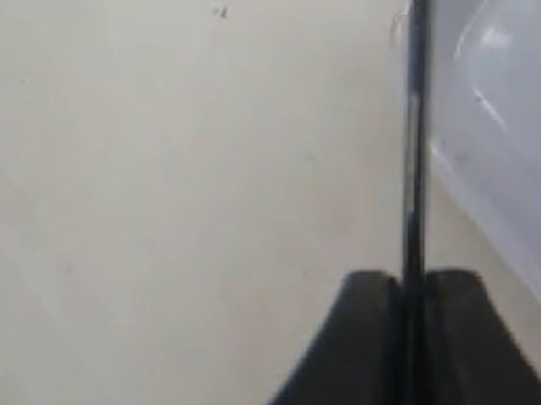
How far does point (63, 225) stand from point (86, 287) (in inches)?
1.00

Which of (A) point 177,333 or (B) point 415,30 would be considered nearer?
(B) point 415,30

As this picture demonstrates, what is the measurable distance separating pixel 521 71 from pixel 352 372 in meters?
0.167

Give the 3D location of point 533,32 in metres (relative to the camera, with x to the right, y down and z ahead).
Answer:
(0.063, -0.041, 0.241)

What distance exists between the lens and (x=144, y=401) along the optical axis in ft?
1.192

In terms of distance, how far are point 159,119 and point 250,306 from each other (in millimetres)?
72

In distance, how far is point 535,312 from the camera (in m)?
0.249

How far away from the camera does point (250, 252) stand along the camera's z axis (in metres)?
0.322

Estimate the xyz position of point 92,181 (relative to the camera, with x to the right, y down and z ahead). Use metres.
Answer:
(-0.062, -0.008, 0.379)

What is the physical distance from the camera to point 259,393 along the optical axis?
323 mm

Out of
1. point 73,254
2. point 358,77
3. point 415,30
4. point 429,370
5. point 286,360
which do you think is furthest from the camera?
point 73,254

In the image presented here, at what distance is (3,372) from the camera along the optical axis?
424 millimetres

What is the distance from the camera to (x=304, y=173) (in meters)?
0.303

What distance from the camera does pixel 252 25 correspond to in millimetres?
315

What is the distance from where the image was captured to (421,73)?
0.865 ft

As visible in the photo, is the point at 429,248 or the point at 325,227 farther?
the point at 325,227

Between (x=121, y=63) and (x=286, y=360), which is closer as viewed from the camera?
(x=286, y=360)

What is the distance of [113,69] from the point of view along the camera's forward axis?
367mm

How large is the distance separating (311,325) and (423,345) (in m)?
0.207

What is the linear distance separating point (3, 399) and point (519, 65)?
0.264 m

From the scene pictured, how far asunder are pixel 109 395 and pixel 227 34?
0.445 feet

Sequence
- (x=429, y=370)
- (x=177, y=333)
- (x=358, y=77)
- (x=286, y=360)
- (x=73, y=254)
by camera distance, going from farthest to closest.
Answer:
(x=73, y=254), (x=177, y=333), (x=286, y=360), (x=358, y=77), (x=429, y=370)

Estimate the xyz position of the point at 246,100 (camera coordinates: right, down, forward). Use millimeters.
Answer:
(-8, -31, 320)
